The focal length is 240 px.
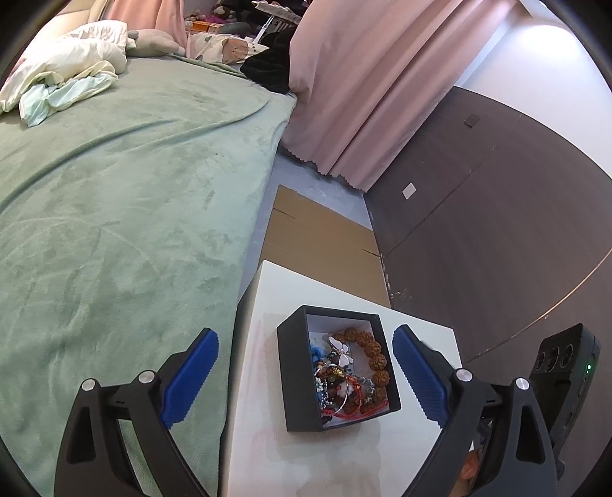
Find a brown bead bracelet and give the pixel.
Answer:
[377,356]

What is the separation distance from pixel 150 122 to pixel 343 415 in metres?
0.60

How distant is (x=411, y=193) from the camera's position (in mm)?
1261

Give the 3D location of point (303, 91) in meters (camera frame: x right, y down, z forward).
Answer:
(-0.015, -1.005, 1.128)

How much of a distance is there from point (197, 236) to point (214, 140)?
282mm

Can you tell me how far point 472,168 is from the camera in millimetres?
864

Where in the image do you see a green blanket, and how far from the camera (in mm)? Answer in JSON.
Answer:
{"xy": [115, 229], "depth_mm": 207}

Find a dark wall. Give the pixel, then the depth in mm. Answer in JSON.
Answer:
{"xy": [497, 229], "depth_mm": 687}

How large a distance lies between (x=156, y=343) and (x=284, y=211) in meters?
1.04

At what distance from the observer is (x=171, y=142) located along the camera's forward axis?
0.35 meters

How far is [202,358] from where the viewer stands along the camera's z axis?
92mm

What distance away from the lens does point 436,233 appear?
100.0cm

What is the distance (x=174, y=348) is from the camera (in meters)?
0.18

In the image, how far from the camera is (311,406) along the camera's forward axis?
0.540 feet

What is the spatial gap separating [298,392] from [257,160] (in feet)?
1.48

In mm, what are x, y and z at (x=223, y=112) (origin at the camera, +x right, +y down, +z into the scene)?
(-234, -424, 539)

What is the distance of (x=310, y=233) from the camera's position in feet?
3.79

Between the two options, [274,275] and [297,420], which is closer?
[297,420]

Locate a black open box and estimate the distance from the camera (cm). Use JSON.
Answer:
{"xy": [299, 386], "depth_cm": 18.5}

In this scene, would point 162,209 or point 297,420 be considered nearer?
point 297,420

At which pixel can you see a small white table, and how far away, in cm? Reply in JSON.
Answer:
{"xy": [264, 440], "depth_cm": 16.8}

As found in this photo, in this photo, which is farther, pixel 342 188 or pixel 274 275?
pixel 342 188
